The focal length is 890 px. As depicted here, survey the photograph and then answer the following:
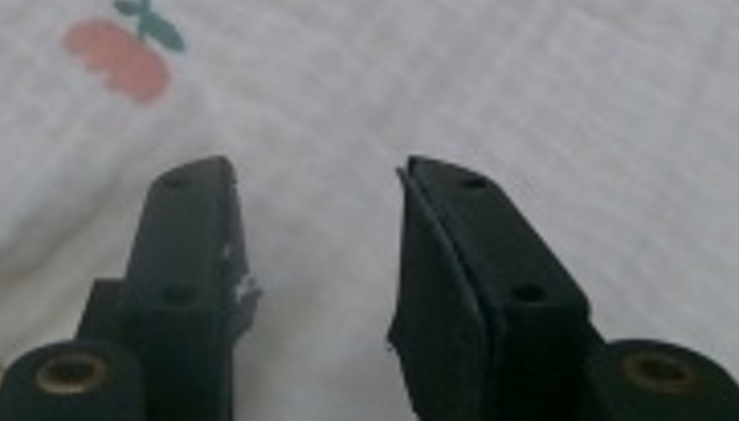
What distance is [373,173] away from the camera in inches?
5.74

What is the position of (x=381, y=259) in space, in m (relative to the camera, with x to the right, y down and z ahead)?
(0.001, 0.008, 0.140)

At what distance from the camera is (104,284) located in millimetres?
85

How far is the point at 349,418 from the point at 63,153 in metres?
0.058

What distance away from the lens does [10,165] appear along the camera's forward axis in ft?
0.414

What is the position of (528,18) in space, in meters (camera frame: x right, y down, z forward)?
(0.029, -0.036, 0.172)

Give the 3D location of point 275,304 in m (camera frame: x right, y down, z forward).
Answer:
(-0.014, 0.014, 0.131)

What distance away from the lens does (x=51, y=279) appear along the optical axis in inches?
4.78

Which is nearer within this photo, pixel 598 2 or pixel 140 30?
pixel 140 30

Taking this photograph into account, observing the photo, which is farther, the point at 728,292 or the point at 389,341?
the point at 728,292

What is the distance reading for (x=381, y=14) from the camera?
0.161 metres

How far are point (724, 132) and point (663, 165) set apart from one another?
1.7cm

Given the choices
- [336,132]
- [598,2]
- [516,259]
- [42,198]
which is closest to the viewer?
[516,259]

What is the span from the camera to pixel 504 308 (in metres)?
0.075

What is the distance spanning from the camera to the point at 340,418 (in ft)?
0.418

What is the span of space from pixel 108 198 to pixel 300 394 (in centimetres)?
4.0

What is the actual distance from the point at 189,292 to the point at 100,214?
0.055 meters

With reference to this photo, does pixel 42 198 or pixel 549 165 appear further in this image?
pixel 549 165

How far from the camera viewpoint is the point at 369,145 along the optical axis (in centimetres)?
14.8

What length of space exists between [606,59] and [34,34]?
10.4 cm

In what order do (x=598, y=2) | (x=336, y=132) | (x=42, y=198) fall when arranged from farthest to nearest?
(x=598, y=2) > (x=336, y=132) > (x=42, y=198)

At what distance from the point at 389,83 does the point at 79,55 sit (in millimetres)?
53

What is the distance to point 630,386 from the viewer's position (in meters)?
0.071
